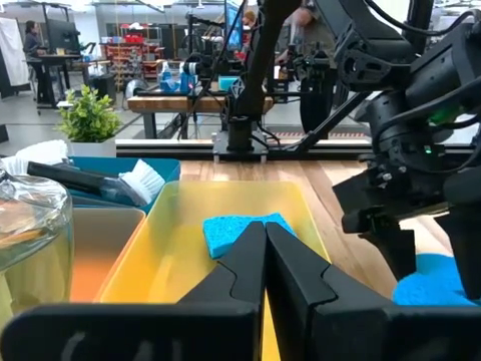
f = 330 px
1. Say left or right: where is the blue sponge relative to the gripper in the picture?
right
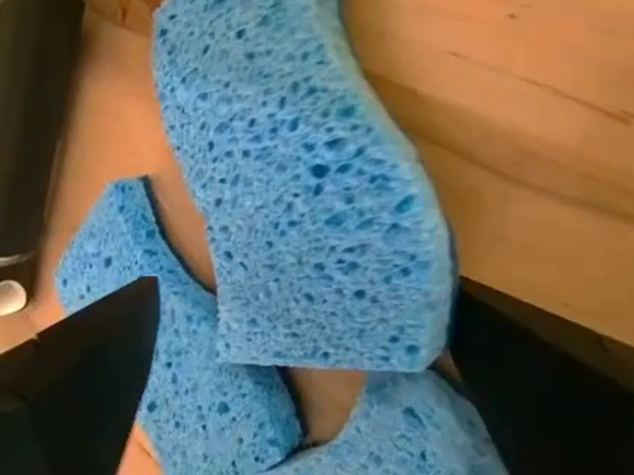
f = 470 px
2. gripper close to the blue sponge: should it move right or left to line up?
left
